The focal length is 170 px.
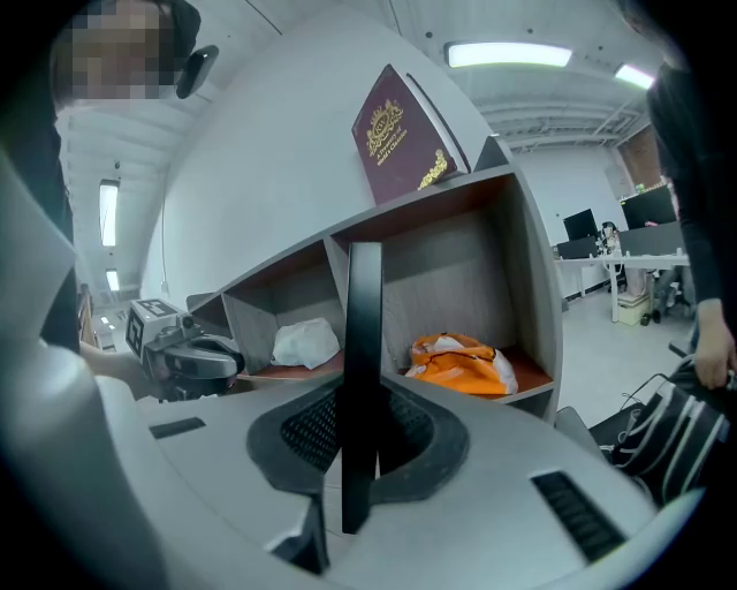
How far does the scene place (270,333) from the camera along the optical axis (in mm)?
429

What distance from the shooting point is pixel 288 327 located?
341 mm

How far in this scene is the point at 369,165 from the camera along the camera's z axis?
266mm

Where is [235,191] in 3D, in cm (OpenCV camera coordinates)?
(-46.6, -35.5, 48.2)

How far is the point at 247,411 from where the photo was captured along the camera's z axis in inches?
1.88

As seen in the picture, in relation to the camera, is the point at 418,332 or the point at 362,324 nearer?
the point at 362,324

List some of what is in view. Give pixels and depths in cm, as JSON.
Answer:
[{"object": "maroon book", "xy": [400, 136], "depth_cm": 18.7}]

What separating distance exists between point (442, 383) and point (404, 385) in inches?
8.06

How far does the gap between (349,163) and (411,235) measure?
8.74 inches

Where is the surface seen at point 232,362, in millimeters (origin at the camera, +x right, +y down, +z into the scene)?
(-156, 83, 165)

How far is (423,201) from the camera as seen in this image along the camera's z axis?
0.189m

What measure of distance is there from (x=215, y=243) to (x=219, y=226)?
70 millimetres

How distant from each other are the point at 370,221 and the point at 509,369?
0.876ft

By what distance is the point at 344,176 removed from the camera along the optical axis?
1.127 feet

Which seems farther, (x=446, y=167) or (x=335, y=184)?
(x=335, y=184)

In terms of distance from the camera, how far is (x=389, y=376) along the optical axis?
0.092 metres

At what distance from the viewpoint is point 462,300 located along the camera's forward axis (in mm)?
295
